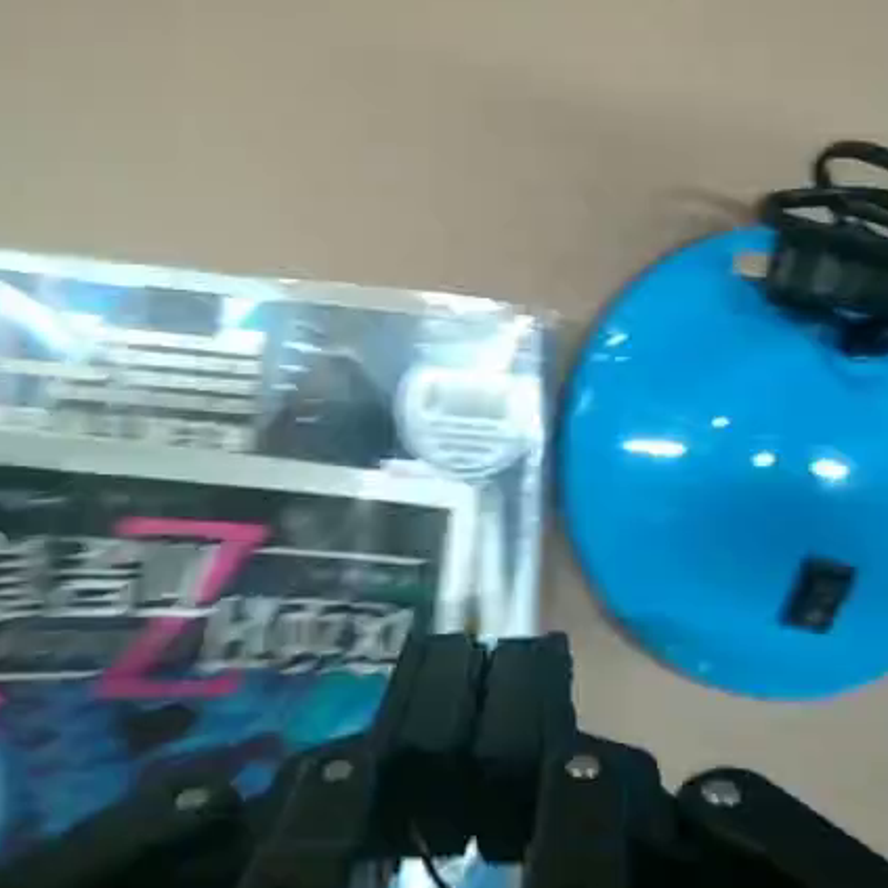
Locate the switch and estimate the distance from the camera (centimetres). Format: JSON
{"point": [819, 593], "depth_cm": 20.8}
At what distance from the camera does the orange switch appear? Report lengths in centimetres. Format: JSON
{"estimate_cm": null}
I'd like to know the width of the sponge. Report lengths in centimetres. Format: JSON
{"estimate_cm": null}
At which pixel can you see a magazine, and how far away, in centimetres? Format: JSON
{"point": [135, 544], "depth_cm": 18.1}
